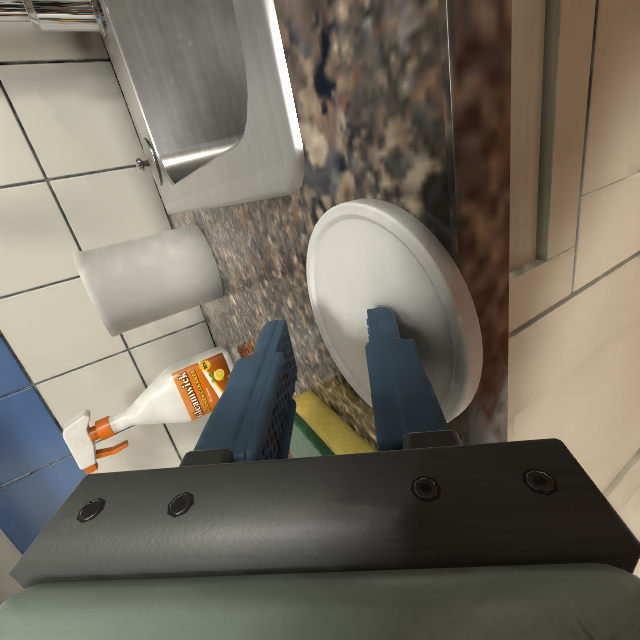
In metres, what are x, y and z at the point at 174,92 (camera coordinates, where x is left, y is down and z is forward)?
(0.205, -0.321, 0.476)

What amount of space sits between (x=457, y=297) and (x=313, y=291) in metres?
0.104

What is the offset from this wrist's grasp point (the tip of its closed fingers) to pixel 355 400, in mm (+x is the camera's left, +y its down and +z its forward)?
(-19, 45, 76)

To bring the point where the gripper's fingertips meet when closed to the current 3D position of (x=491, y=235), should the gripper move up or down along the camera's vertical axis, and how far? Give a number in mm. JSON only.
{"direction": "up", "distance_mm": 40}

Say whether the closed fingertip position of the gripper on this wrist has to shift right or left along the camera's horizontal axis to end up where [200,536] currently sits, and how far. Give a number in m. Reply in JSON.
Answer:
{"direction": "left", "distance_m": 0.024}

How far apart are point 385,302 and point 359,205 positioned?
4.3cm

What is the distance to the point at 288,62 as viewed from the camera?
15.6cm

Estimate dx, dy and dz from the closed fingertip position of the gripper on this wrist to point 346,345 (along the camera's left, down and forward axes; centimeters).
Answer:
(-1.1, 0.5, 4.3)

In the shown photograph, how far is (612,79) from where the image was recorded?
21.4 cm

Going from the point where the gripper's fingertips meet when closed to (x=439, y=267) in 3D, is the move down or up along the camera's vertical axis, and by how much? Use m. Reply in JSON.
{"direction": "up", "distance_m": 0.027}

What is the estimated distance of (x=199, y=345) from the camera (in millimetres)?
698

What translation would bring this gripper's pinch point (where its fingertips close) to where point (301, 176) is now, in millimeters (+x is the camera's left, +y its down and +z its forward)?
(15, -86, 28)

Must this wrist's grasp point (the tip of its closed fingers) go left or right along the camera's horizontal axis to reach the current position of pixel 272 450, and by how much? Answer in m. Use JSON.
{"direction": "left", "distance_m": 0.019}

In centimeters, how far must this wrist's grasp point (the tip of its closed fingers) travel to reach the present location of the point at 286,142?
10.7

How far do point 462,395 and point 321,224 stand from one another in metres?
0.101

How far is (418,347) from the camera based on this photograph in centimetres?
14.1

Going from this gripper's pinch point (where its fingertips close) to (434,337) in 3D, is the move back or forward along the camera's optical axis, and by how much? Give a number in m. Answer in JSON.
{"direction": "back", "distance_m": 0.023}

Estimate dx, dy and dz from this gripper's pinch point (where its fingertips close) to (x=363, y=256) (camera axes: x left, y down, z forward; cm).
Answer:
(-1.5, -3.8, -0.3)

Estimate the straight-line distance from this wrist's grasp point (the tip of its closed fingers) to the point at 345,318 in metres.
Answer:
0.035

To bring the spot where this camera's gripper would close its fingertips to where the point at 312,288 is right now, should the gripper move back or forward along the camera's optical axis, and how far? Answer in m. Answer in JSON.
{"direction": "forward", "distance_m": 0.051}
